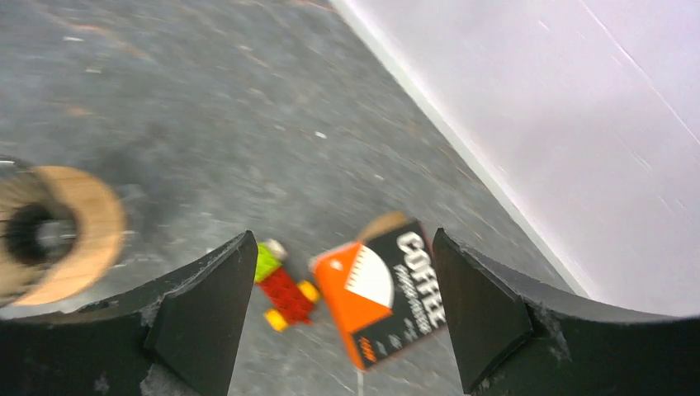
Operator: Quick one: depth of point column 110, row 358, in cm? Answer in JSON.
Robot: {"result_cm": 5.8}
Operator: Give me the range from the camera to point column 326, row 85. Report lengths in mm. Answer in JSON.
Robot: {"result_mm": 504}
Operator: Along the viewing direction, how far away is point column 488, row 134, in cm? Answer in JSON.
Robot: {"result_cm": 50.2}
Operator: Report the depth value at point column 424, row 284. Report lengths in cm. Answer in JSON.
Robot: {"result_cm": 41.4}
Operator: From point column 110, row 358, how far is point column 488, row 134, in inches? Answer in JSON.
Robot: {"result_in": 20.4}
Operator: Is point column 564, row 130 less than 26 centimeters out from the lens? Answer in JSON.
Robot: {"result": false}
